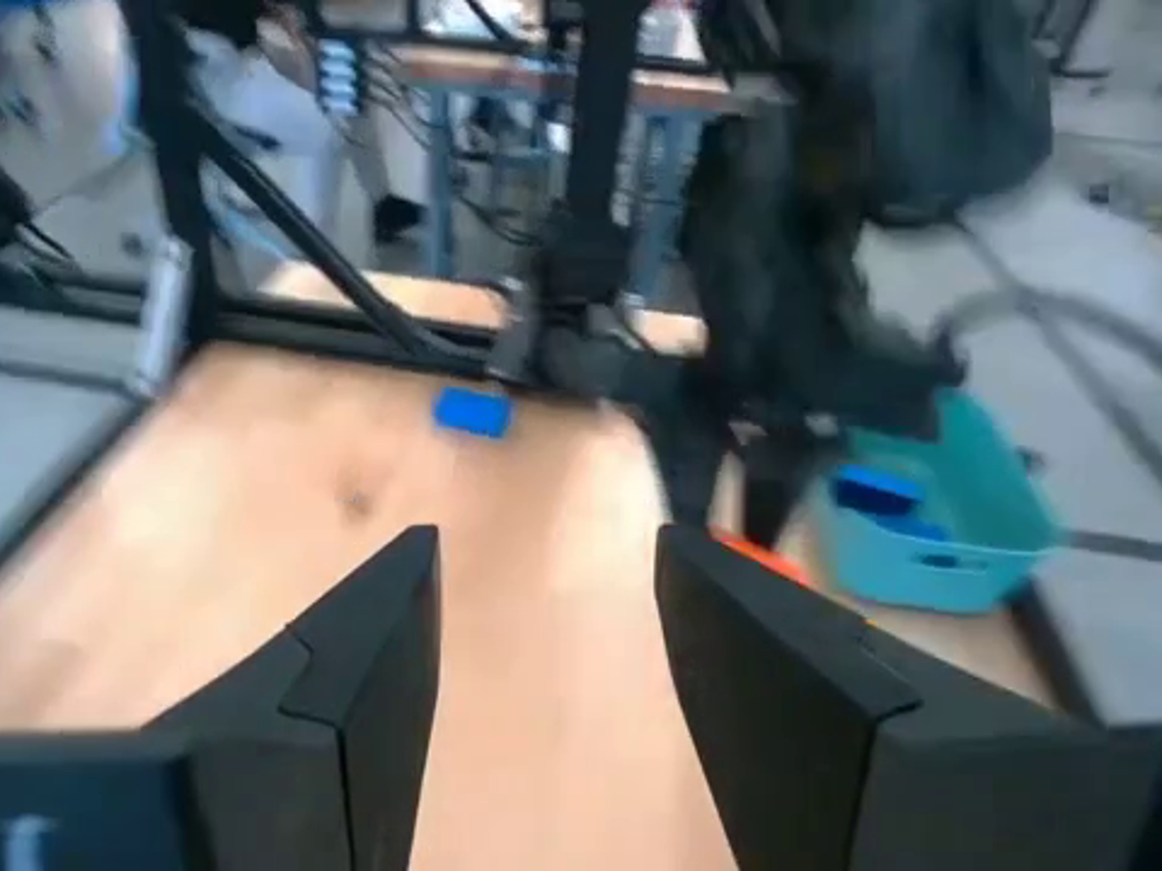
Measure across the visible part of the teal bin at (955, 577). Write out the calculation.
Physical size ≈ 17.1 cm
Opposite edges: (831, 574), (1021, 463)
Apparent size = sqrt((1021 - 831)^2 + (574 - 463)^2) = 220 px
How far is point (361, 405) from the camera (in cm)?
73.8
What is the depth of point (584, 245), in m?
0.677
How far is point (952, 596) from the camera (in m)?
0.551
